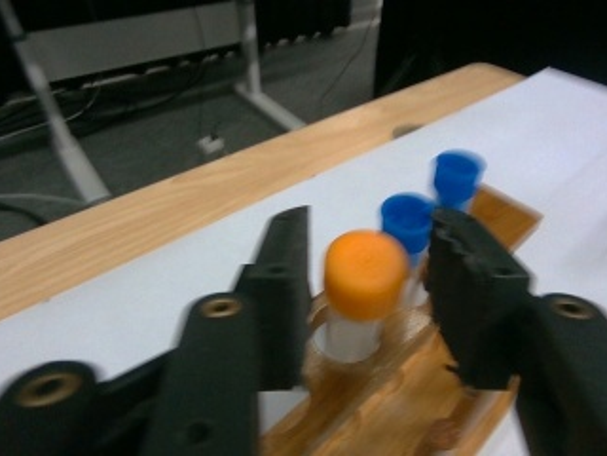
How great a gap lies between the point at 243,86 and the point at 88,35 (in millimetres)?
634

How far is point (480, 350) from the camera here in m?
0.072

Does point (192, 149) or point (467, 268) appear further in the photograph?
point (192, 149)

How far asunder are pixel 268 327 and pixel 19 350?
21.2cm

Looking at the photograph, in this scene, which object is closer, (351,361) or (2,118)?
(351,361)

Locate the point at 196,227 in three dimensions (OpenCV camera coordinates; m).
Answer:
(-0.082, -0.001, 0.327)

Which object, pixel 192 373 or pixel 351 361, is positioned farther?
pixel 351 361

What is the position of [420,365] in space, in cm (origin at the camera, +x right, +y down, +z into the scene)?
(5.7, 6.7, 19.8)

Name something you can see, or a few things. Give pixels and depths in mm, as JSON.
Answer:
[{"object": "orange-capped tube", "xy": [365, 295], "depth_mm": 81}]

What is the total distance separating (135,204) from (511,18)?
1.191 meters

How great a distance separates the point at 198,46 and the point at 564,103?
1465mm

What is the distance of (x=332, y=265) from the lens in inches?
3.30

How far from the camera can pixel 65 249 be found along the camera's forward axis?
1.012 ft

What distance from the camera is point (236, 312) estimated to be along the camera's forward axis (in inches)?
2.73

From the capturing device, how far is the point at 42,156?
4.960 feet

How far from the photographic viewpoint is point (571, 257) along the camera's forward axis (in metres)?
0.272

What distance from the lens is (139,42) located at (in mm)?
1484

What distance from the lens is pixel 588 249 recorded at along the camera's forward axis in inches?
10.90
